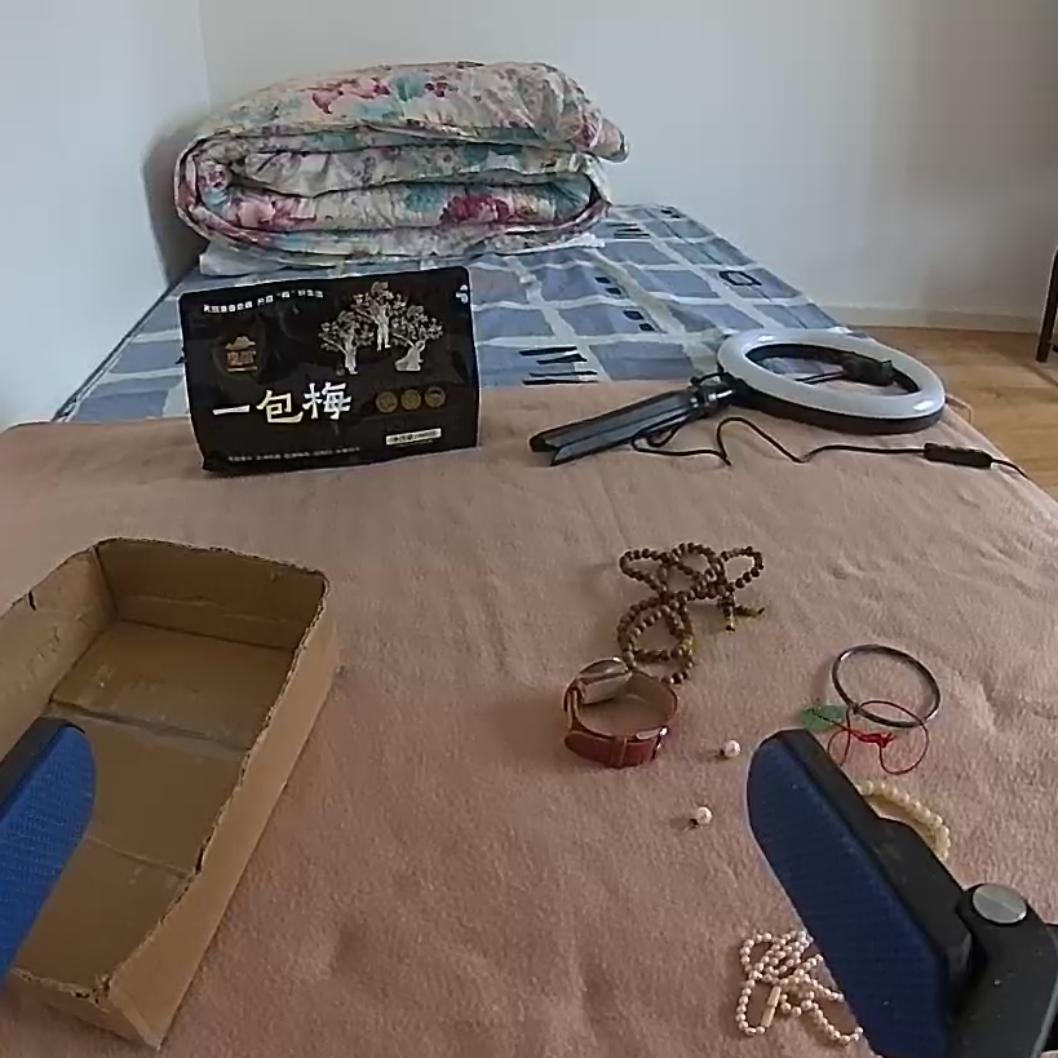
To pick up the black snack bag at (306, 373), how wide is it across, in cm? 15.1 cm
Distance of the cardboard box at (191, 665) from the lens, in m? 0.448 m
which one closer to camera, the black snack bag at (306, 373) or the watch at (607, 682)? The watch
